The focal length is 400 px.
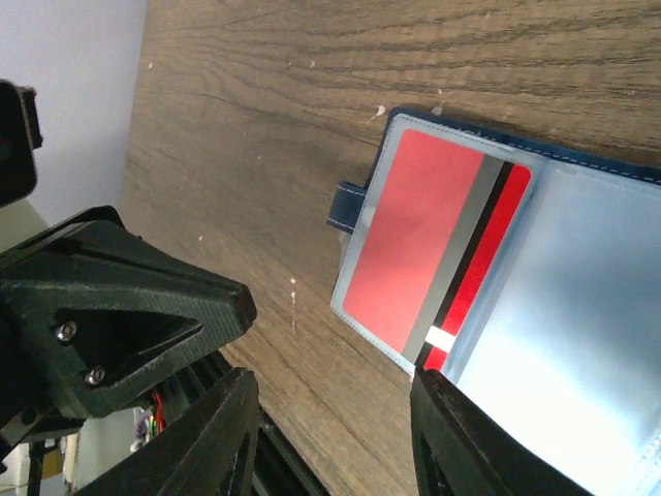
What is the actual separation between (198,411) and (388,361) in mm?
128

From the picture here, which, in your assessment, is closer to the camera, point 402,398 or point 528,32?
point 528,32

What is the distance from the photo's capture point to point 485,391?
0.136m

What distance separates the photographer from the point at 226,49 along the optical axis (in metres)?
0.322

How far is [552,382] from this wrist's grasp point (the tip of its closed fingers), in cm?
7.0

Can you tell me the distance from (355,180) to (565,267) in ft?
0.369

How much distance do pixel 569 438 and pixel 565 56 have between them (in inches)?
4.75

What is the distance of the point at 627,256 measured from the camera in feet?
0.347

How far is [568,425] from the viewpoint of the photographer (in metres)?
0.116

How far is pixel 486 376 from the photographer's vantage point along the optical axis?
0.136 meters

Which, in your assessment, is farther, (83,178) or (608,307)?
(83,178)

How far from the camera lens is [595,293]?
0.111 m

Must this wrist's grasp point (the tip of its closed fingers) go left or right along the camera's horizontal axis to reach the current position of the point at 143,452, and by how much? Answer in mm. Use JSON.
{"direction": "left", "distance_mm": 29}

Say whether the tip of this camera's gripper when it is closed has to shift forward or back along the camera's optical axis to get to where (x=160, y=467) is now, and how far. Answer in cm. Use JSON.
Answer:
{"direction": "back", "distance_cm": 4.0}

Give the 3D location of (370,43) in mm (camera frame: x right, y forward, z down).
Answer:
(21, 201, -102)

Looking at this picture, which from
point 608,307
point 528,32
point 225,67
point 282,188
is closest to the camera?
point 608,307

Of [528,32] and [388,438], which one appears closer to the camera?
[528,32]

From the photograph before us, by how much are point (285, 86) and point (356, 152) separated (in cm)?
8.5

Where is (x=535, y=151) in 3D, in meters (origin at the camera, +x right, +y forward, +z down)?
(0.069, 0.134, -0.032)

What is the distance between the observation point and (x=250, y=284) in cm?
28.2

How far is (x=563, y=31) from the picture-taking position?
0.438ft

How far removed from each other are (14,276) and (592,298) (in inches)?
7.00

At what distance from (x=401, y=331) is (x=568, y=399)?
65 millimetres

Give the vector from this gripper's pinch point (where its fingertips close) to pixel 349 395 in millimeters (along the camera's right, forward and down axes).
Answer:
(9, 110, 41)

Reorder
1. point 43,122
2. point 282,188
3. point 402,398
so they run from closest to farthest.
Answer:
point 402,398 < point 282,188 < point 43,122

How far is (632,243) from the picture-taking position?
105 millimetres

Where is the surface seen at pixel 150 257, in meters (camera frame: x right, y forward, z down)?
(-0.065, 0.147, 0.004)
